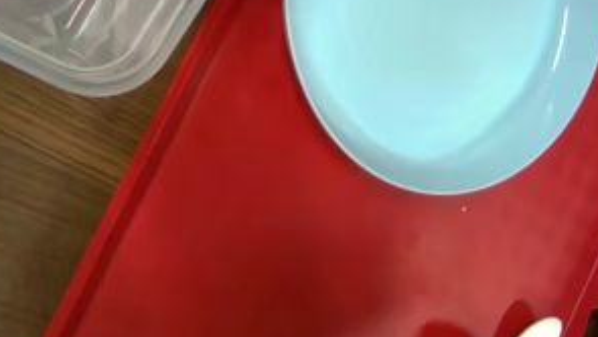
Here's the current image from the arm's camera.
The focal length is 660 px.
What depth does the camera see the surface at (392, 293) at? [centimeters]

approx. 34.1 cm

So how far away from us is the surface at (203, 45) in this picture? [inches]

approx. 10.5 in

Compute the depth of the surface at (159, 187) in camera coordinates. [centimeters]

approx. 27.5 cm

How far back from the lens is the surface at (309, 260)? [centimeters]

approx. 31.5 cm

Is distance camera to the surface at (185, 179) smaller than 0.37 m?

yep

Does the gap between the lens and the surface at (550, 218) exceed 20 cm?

yep

